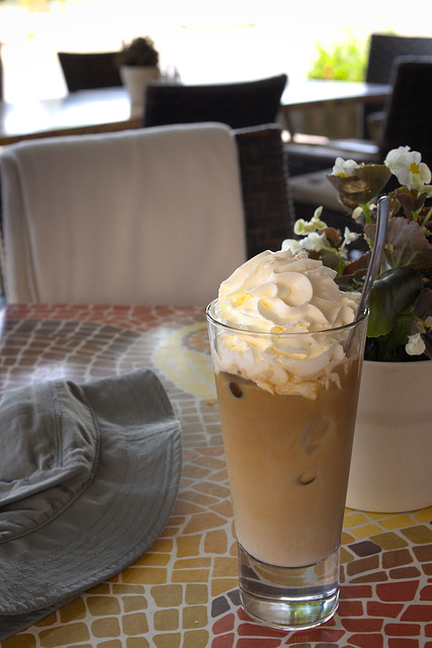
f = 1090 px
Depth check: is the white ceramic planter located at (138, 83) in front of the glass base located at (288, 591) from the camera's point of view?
no
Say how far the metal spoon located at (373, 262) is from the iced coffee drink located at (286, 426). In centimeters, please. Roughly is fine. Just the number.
10
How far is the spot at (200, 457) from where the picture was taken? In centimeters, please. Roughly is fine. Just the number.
77
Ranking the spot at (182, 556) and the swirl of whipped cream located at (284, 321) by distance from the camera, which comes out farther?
spot at (182, 556)
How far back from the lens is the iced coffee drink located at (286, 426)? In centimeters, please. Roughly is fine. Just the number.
56
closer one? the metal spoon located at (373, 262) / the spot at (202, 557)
metal spoon located at (373, 262)
